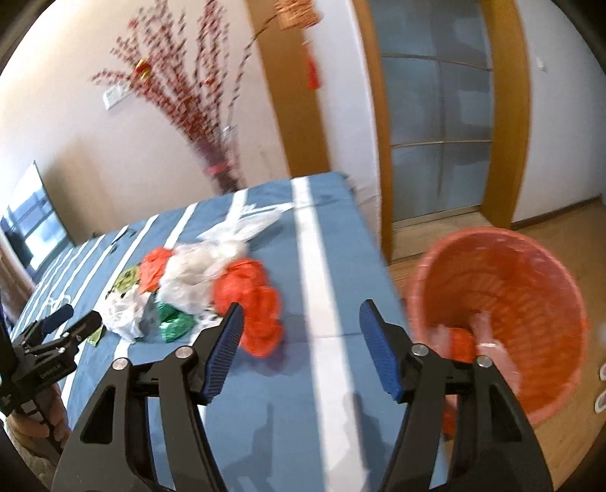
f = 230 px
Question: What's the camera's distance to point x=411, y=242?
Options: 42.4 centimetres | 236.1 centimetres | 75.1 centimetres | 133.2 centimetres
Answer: 133.2 centimetres

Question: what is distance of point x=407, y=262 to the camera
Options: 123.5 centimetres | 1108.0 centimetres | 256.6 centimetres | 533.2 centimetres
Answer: 123.5 centimetres

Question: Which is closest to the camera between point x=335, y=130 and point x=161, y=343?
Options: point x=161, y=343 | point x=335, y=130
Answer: point x=161, y=343

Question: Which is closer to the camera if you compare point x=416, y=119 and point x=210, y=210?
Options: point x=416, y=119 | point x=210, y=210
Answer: point x=210, y=210

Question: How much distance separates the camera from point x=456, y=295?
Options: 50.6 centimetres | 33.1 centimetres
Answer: 33.1 centimetres

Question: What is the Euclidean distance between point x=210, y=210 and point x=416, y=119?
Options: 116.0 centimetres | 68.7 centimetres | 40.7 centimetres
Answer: 116.0 centimetres

